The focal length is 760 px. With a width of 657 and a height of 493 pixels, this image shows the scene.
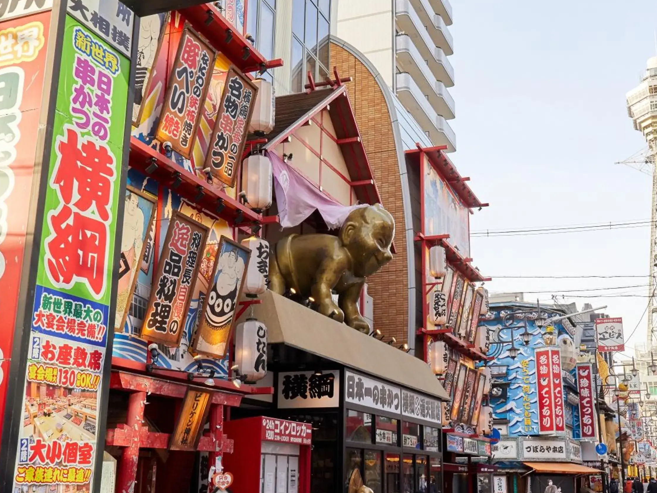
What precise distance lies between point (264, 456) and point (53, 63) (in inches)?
309

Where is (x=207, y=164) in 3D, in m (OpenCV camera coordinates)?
(-2.13, -1.43, 13.45)

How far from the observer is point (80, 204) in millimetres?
9391

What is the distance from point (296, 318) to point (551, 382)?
30294 mm

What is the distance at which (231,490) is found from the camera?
529 inches

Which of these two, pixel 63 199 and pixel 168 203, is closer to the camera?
pixel 63 199

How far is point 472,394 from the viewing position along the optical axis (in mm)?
29813

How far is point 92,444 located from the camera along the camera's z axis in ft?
30.2

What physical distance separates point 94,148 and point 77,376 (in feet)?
9.33

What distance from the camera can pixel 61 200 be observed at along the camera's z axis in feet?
29.8

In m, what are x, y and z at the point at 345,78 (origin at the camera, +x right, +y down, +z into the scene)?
(0.46, -4.58, 20.90)

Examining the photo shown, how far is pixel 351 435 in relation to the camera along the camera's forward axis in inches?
661

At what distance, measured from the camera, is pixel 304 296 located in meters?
18.4

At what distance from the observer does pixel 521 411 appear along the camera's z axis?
43.8m

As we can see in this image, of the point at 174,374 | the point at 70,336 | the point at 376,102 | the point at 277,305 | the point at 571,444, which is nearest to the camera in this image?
the point at 70,336

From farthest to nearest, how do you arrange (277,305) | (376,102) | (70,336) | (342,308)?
1. (376,102)
2. (342,308)
3. (277,305)
4. (70,336)

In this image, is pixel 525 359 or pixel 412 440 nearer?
pixel 412 440

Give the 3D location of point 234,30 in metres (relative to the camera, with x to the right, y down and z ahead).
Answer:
(-1.69, -3.91, 13.88)

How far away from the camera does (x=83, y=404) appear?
9121 millimetres

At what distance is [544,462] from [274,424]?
32280 mm

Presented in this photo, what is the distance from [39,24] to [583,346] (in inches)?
2201

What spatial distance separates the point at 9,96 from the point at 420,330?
1789 centimetres

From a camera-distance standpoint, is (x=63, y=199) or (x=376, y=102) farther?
(x=376, y=102)
